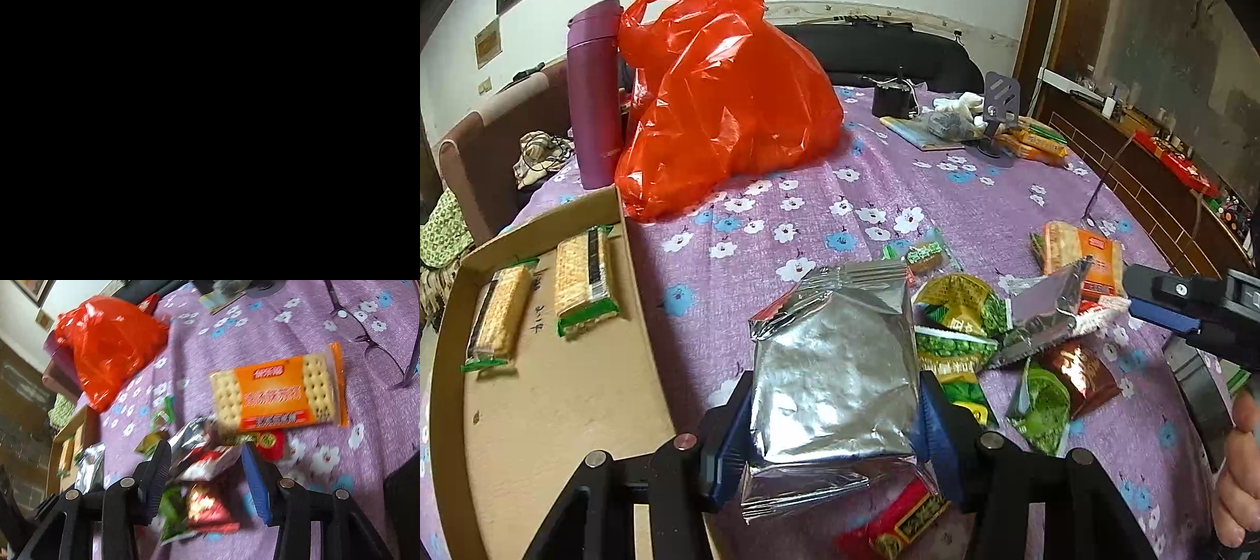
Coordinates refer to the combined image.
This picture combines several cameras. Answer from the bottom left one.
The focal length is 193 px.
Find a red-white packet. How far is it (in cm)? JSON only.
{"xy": [211, 461], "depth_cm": 14.4}
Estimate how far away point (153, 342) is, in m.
0.375
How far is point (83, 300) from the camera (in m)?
1.614
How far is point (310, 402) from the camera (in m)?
0.136
